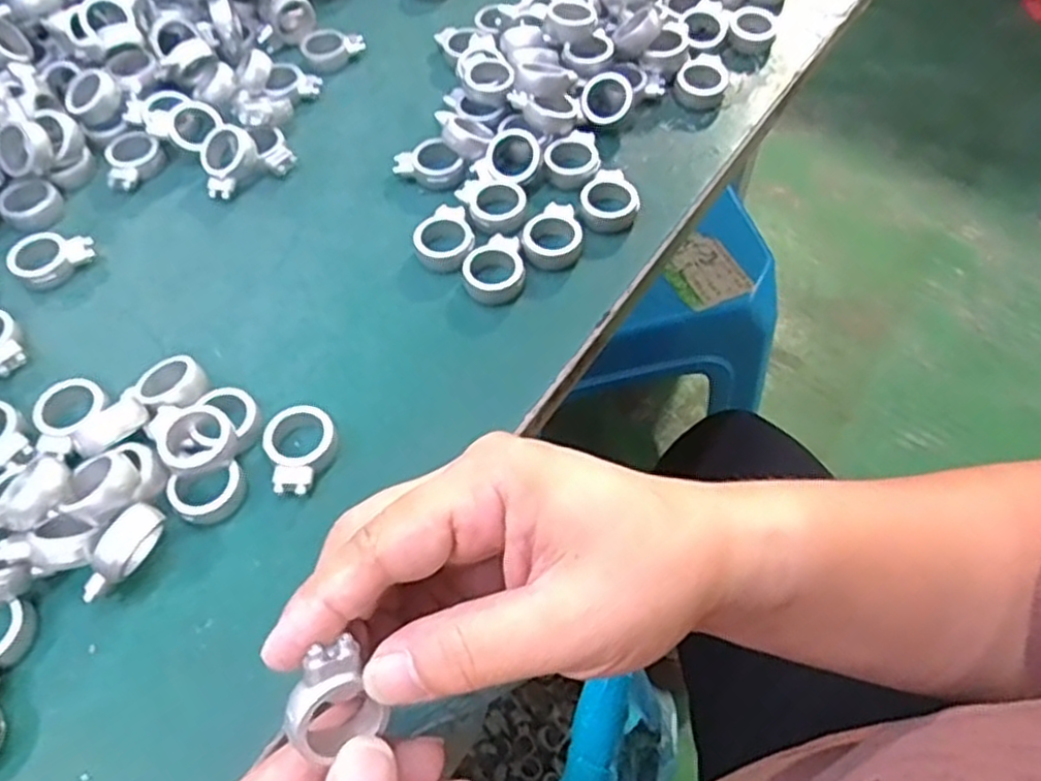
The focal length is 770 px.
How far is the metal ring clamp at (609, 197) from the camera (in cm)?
35.1
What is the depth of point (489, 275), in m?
0.328
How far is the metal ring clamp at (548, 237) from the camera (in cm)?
33.9
